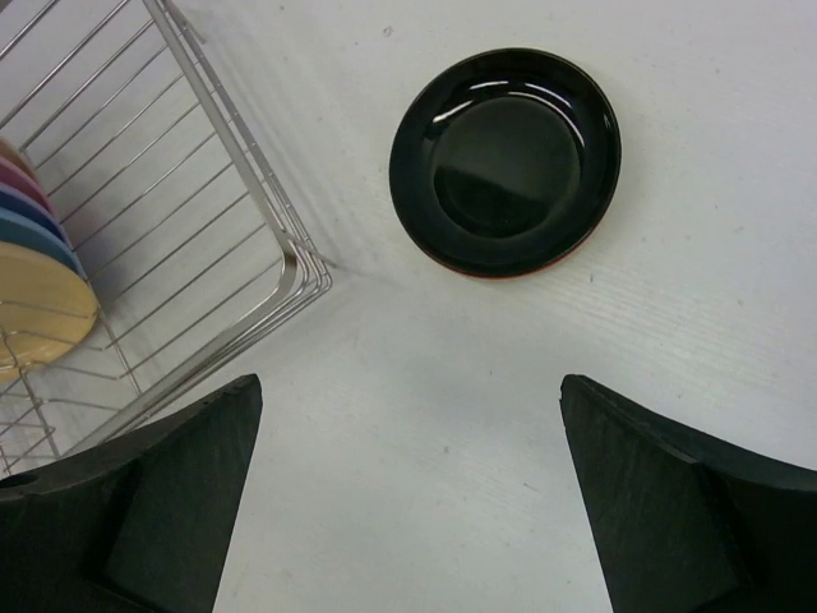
If the image were rotated 180 degrees, which side would the blue plate at x=18, y=230 be on, right or left? Right
Relative to the blue plate at x=18, y=230, is steering to the left a move toward or away from it? Toward
